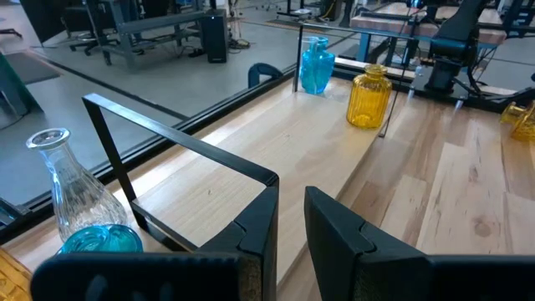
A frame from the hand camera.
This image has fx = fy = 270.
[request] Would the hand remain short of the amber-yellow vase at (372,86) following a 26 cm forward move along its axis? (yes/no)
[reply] Yes
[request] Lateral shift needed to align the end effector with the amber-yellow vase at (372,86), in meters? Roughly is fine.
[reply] 0.15 m to the right
